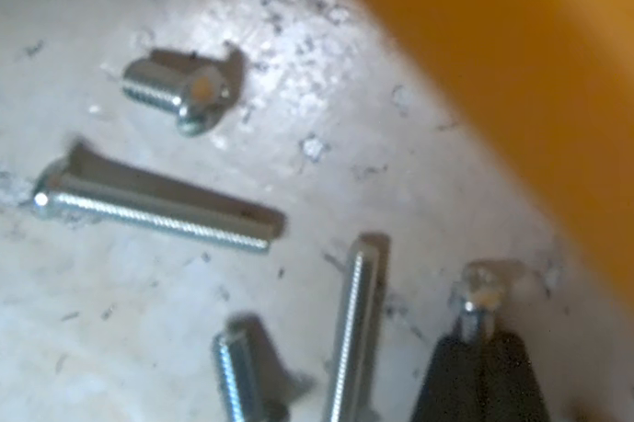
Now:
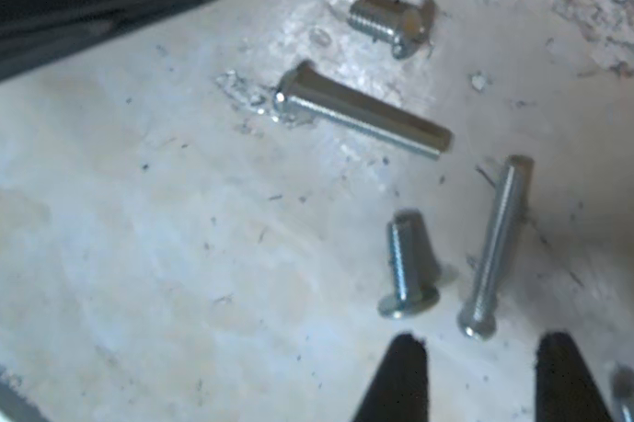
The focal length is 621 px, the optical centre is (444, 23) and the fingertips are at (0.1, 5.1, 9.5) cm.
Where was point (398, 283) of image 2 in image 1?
[233, 413]
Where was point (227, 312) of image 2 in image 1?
out of view
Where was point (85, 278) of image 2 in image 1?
out of view
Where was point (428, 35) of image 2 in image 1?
[237, 95]
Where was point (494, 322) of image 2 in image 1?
out of view
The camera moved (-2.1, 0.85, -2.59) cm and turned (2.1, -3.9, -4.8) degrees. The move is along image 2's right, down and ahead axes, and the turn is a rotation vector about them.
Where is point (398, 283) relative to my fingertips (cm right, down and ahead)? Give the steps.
In image 1: (233, 413)
Lens distortion: small
Corrected for the turn = (233, 413) rotated by (-2.1, 3.9, 4.8) degrees = (242, 419)
Parallax in x = 242 − 398 = -156 px
Pixels from centre = 242 − 444 = -202 px
Depth = (focal length × move right − pixels from centre × move ahead) ÷ parallax = (621 × (-2.1) − (-202) × (-2.59)) ÷ (-156) = (-1304.1 − 523.18) ÷ (-156) = -1827.28 ÷ (-156) = 11.7 cm
Right of the camera ≈ -0.9 cm
Down from the camera ≈ 4.6 cm
From the fingertips = (right, down, depth) − fingertips = (-0.9, 4.6, 11.7) − (0.1, 5.1, 9.5) = (-1.0, -0.5, 2.2) cm
If I closed now, would that point be between the fingertips? no
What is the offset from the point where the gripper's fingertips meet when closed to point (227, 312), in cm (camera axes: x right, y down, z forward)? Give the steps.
In image 1: out of view, so can't triangulate
Depth ≈ 12.9 cm
Right of the camera ≈ -4.5 cm
Down from the camera ≈ 5.6 cm
From the fingertips = (right, down, depth) − fingertips = (-4.5, 5.6, 12.9) − (0.1, 5.1, 9.5) = (-4.6, 0.5, 3.4) cm
If I closed now, would that point be between the fingertips? no
